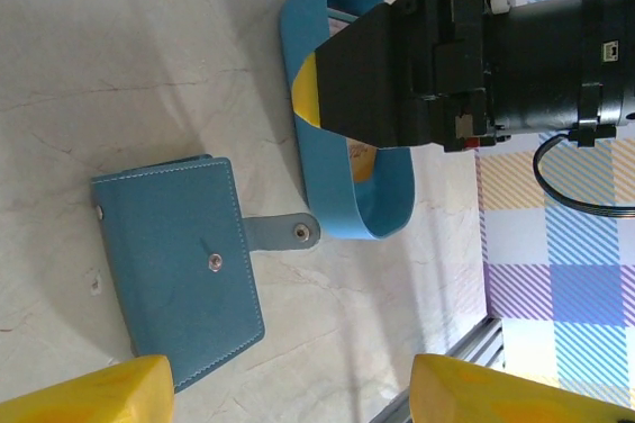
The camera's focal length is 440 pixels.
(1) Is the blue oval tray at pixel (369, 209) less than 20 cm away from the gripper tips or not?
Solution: No
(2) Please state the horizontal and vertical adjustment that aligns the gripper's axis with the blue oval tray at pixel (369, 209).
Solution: Right by 6.9 cm and down by 8.8 cm
